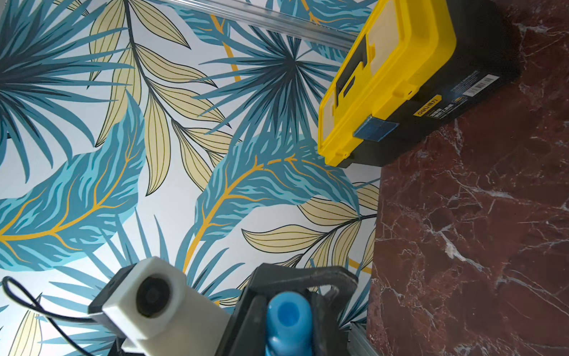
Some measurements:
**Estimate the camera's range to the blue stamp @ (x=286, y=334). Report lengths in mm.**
81 millimetres.

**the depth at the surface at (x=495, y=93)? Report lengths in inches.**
14.2 inches.

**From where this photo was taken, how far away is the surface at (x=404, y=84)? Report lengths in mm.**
339 millimetres.

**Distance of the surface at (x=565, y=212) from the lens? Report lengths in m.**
0.271 metres.

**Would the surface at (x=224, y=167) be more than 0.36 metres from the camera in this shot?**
Yes.

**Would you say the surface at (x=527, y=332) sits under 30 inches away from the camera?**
Yes.

